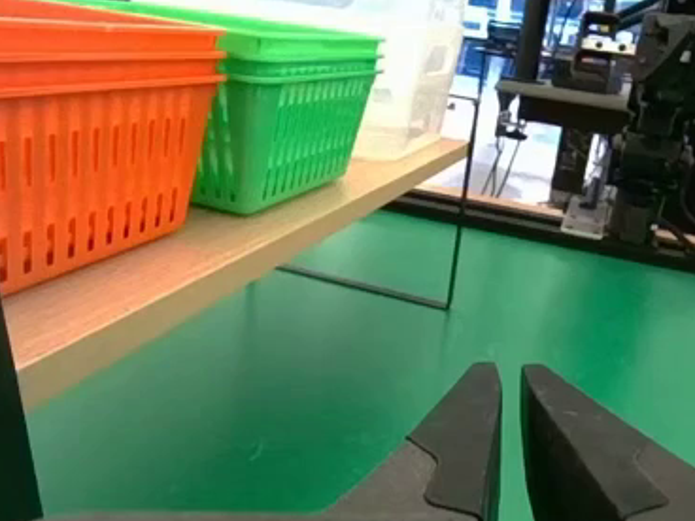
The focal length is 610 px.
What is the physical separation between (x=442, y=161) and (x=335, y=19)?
0.398ft

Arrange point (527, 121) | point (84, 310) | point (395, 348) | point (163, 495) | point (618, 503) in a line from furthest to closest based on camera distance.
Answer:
point (527, 121), point (395, 348), point (163, 495), point (84, 310), point (618, 503)

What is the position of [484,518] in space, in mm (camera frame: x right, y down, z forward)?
(14, 26, 58)

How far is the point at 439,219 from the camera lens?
2.673 feet

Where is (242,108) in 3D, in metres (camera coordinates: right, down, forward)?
(-0.040, -0.060, 0.254)

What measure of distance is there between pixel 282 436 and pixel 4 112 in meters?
0.254

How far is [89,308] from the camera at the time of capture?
0.621 feet

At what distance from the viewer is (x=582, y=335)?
51.7 cm

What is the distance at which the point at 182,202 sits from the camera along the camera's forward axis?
0.815 feet

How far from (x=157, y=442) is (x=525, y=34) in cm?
103.4

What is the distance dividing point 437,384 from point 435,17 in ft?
0.820

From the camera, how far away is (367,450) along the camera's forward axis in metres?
0.361

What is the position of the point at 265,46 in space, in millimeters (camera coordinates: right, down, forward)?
(-29, -79, 238)

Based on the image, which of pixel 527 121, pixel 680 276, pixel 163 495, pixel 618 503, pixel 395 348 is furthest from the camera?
pixel 527 121

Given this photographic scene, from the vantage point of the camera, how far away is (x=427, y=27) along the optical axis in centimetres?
39.2

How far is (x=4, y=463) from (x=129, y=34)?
0.394 ft

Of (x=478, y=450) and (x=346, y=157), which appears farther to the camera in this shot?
(x=346, y=157)

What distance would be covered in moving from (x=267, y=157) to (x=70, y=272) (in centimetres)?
9.5

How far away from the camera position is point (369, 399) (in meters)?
0.413

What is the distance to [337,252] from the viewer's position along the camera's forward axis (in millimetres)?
677

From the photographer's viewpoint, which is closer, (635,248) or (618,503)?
(618,503)

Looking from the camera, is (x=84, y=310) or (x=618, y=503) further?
(x=84, y=310)

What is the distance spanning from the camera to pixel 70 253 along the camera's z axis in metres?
0.206
